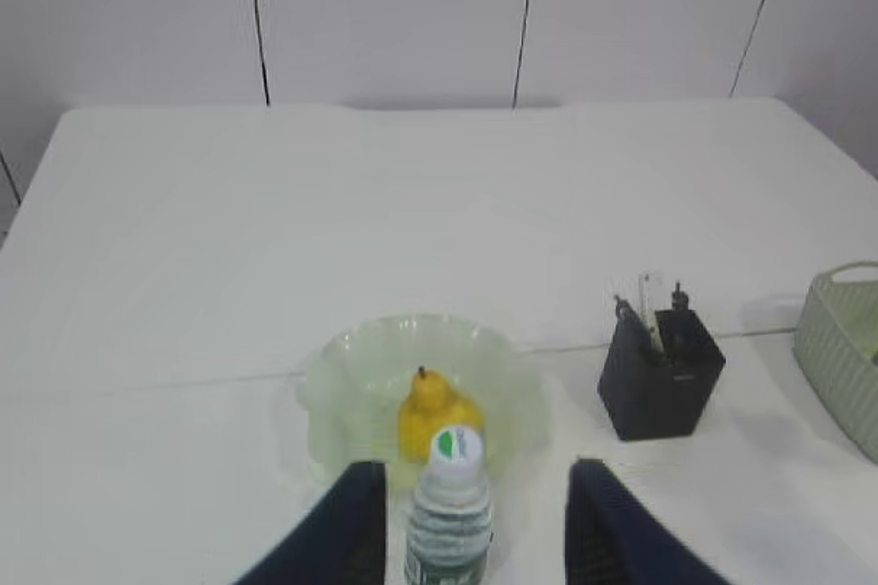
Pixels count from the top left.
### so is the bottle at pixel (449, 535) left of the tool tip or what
yes

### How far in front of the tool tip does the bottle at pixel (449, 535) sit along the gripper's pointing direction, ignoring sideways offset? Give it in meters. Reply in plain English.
Along the gripper's pointing direction, the bottle at pixel (449, 535) lies ahead of the fingertips by 0.276 meters.

